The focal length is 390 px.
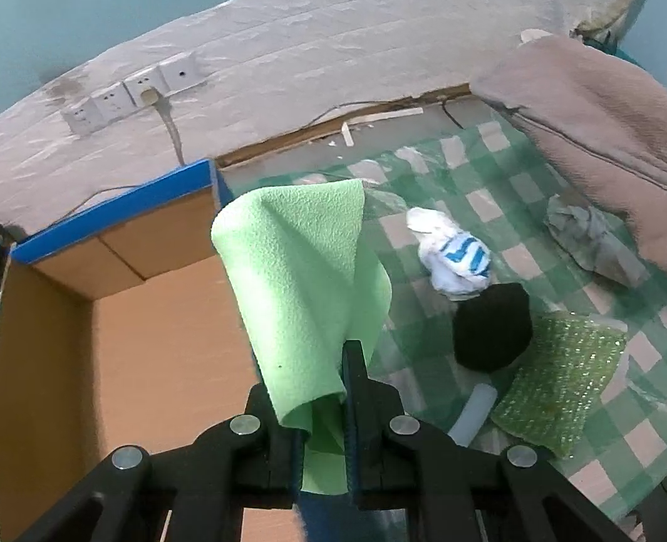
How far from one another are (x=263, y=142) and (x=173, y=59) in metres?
0.319

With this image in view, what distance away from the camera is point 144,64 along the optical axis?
0.641 meters

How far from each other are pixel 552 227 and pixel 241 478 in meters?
0.352

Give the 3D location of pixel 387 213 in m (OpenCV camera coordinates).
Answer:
(0.050, -0.052, 0.350)

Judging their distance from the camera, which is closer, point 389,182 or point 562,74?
point 562,74

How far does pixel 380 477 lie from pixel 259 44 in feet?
2.710

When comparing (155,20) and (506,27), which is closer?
(155,20)

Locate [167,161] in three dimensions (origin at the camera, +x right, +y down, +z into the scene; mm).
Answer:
(-415, -271, 871)

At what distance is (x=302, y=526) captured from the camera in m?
0.139

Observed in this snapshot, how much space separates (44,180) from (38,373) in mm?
771

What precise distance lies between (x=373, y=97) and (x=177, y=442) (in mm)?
880

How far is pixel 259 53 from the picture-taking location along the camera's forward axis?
28.03 inches

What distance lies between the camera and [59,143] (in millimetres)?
705

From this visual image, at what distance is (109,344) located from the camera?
0.325 metres

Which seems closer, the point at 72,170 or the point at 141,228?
the point at 141,228

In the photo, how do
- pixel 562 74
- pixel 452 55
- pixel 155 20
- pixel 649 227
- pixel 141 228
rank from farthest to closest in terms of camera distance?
pixel 452 55
pixel 155 20
pixel 141 228
pixel 562 74
pixel 649 227

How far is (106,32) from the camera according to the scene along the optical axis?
54.9 centimetres

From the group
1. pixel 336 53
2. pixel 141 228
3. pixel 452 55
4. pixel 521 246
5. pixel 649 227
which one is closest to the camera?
pixel 649 227

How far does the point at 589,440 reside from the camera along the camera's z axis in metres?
0.229

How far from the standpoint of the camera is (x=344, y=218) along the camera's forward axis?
0.134 metres

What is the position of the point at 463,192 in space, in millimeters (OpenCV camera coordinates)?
(129, -77, 359)

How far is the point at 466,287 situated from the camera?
0.277 m

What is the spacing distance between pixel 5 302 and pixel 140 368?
0.140 metres
